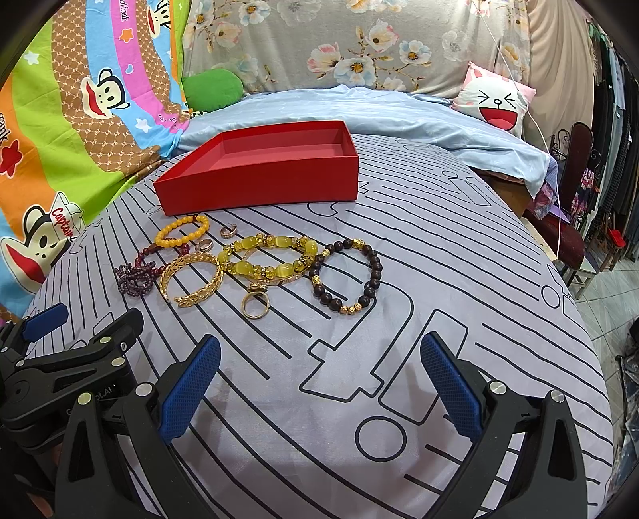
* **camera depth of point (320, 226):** 0.231 meters.
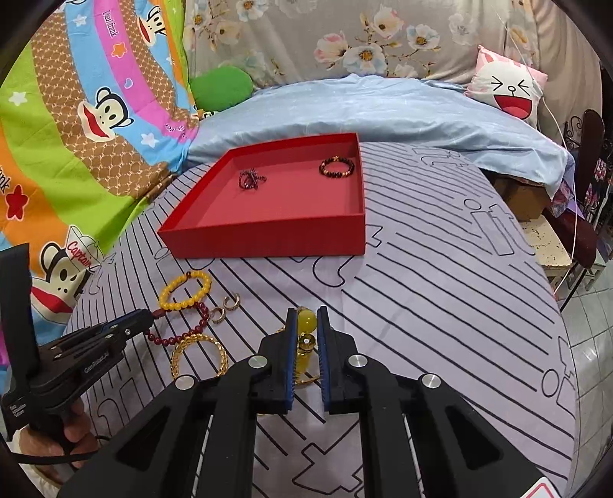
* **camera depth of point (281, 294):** 0.220 meters.
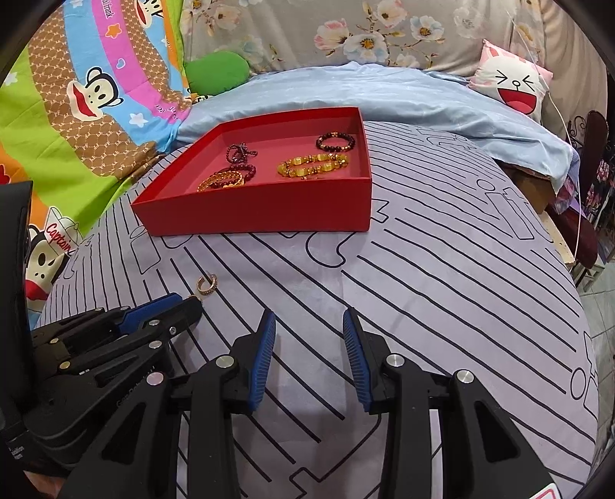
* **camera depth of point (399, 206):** 0.209 meters.
